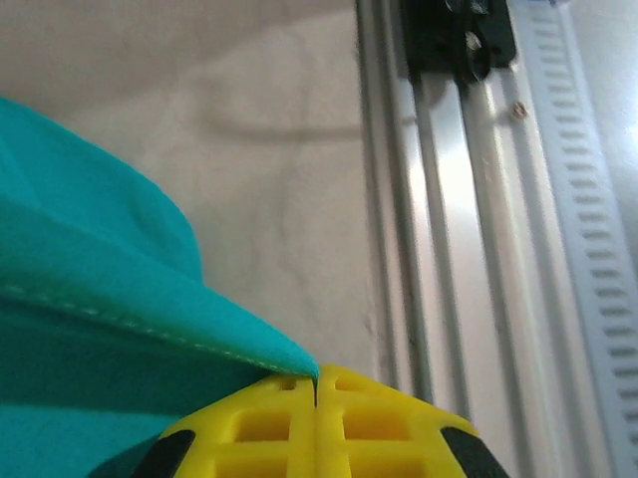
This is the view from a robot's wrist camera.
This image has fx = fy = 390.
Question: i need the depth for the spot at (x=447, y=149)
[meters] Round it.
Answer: 0.23 meters.

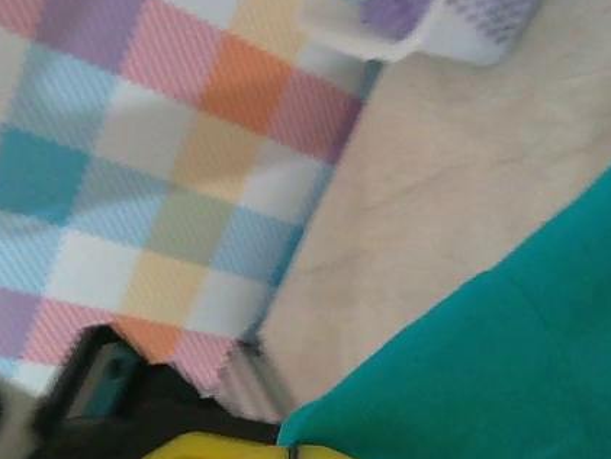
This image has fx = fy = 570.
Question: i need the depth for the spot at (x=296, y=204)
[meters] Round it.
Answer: 0.72 meters.

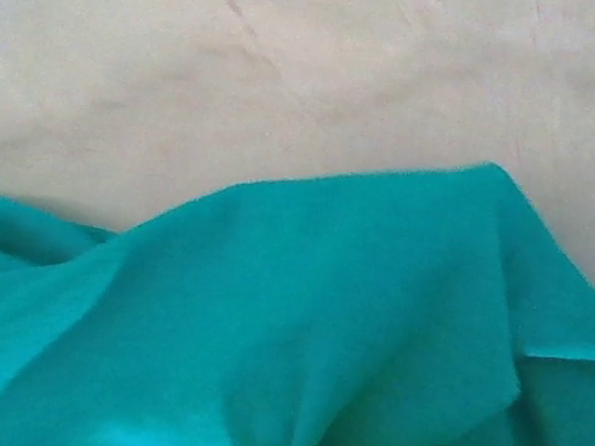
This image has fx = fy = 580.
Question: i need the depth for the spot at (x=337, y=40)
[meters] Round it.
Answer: 0.15 meters.

